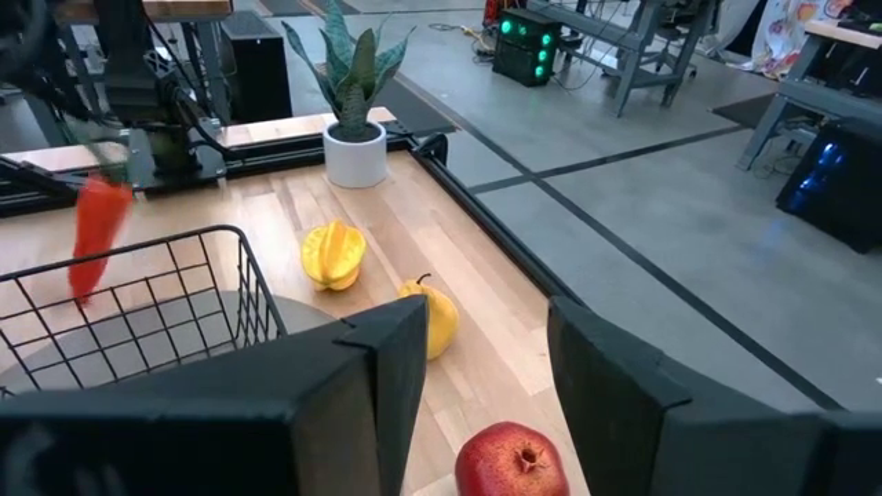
Suppose a half-photo thumbnail must exclude the part of the basket at pixel column 203, row 316. Which half, left or right, should it show?
A) right
B) left
-> A)
Suppose two grippers wait at opposite side edges of the image. Which one, left or right, has the shorter reach to the basket at pixel column 203, row 316?
A) right
B) left
-> B)
If the arm jogs its gripper a bit to the right in the camera image, does that move it away from or toward the starfruit at pixel column 335, row 245?
A) away from
B) toward
-> A)
